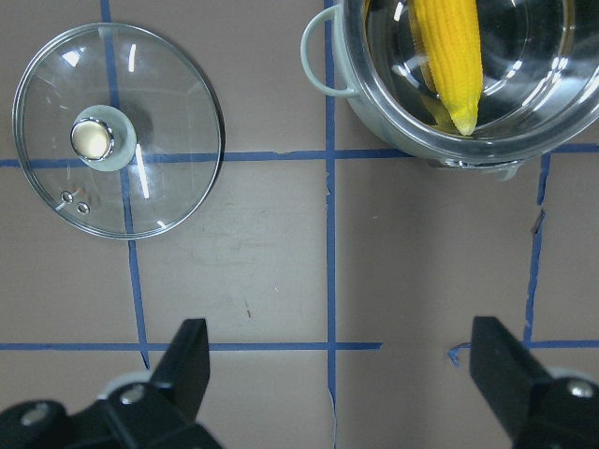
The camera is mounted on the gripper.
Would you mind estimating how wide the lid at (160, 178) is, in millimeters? 239 mm.
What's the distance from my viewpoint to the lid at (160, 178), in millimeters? 503 mm.
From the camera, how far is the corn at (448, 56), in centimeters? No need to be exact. 38 cm.
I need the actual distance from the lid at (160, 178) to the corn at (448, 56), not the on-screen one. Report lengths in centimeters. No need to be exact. 33 cm.
